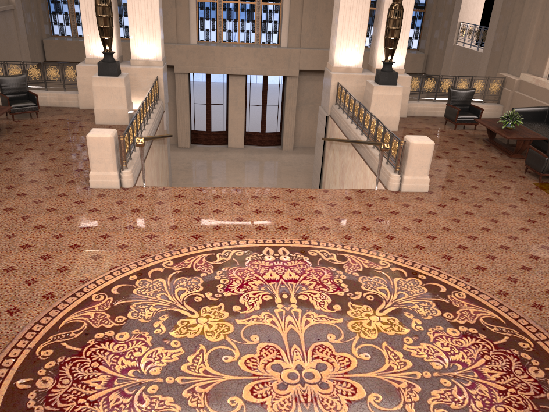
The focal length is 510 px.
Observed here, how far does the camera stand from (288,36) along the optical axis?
62.1ft

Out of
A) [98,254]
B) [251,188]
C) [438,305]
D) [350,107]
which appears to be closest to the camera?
[438,305]

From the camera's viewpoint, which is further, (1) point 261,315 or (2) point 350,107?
(2) point 350,107

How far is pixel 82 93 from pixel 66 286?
8.00m

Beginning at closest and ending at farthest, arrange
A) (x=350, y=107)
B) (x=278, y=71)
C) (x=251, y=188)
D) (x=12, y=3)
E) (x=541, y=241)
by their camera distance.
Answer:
(x=541, y=241)
(x=251, y=188)
(x=350, y=107)
(x=12, y=3)
(x=278, y=71)

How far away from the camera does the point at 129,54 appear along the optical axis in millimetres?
18346

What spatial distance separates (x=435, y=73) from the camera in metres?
18.9

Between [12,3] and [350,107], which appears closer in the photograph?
[350,107]

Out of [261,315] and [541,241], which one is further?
[541,241]

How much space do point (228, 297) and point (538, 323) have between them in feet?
10.4

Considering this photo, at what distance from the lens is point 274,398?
396 cm

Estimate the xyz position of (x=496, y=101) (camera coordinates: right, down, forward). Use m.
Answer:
(5.77, -2.68, 13.77)

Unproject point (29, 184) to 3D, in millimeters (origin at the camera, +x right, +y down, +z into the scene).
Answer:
(-3736, -329, 7845)

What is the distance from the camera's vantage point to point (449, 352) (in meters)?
4.62

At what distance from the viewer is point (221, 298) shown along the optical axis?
5.26 m

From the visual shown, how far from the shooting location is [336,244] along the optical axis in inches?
257

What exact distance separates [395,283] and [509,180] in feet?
14.9

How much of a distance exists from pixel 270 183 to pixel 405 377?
42.3 feet

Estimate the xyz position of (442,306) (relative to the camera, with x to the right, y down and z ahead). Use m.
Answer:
(1.76, 1.06, 5.32)

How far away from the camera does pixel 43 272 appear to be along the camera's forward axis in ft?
18.2

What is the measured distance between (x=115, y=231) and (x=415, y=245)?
3.85m

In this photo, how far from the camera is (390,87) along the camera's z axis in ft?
37.6

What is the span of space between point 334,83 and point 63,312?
9.38 metres
